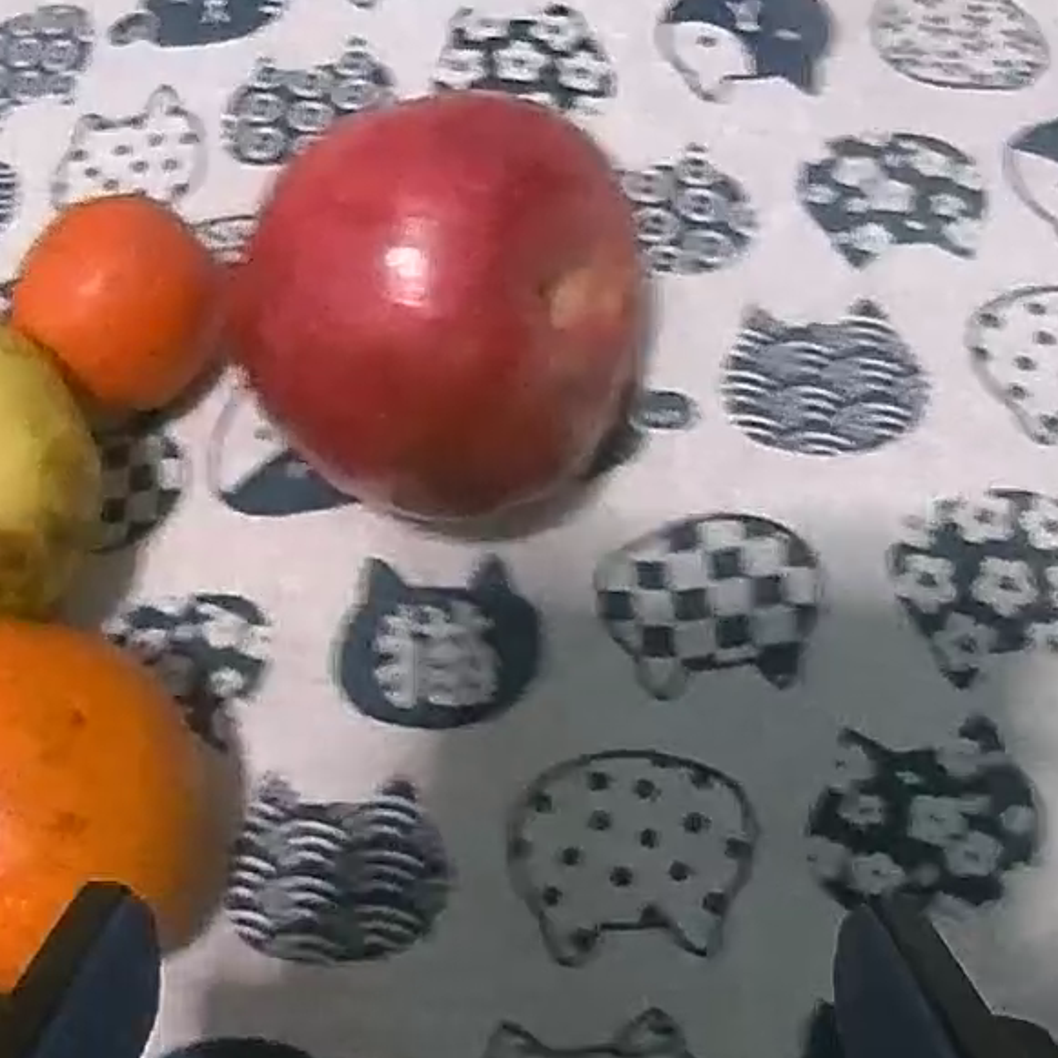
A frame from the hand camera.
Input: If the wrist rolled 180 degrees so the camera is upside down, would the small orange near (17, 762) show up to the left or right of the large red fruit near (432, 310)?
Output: right
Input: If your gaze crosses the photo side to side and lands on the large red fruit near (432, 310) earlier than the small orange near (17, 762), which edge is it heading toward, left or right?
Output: left
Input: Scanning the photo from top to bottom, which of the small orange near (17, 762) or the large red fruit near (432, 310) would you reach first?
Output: the large red fruit
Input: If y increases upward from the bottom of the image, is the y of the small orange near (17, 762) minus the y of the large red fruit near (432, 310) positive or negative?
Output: negative
